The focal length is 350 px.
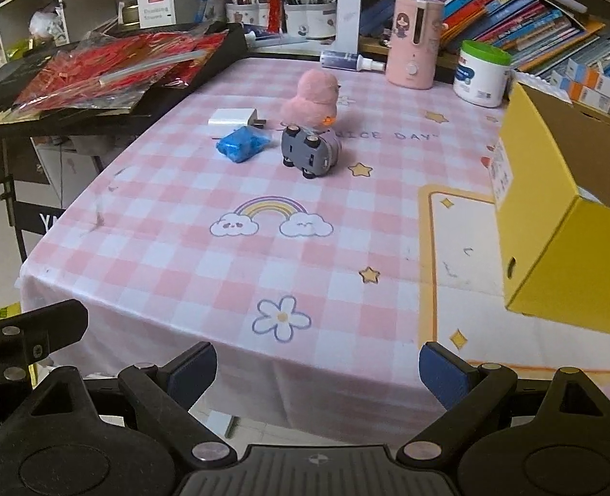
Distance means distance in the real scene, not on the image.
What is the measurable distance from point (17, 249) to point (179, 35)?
1445 millimetres

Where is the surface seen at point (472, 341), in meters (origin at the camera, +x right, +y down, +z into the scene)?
(0.123, 0.068, 0.239)

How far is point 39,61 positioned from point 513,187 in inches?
43.69

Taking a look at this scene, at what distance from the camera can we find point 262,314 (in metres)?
0.256

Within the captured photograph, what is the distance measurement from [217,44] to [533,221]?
58.1 cm

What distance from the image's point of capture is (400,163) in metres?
0.396

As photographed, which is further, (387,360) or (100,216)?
(100,216)

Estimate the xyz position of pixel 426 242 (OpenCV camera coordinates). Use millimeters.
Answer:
(108, -5, 309)

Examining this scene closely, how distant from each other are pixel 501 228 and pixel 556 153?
115 millimetres

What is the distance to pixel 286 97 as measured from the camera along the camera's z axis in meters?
0.519

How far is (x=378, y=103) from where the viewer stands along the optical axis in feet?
1.690

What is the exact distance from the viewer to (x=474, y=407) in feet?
0.225

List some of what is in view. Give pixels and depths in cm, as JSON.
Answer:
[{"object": "white charger block", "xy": [232, 116], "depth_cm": 41.6}, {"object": "green lid", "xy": [486, 53], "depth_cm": 47.7}, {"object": "pink cylinder", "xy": [414, 39], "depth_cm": 50.0}, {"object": "pink plush duck", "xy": [312, 100], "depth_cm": 38.2}, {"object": "grey toy car", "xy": [311, 150], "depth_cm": 34.9}]

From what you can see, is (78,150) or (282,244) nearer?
(282,244)

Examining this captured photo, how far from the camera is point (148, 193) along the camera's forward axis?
1.162 ft

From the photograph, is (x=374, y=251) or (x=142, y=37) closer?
(x=374, y=251)

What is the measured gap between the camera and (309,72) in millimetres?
371

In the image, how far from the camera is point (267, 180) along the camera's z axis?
1.205ft
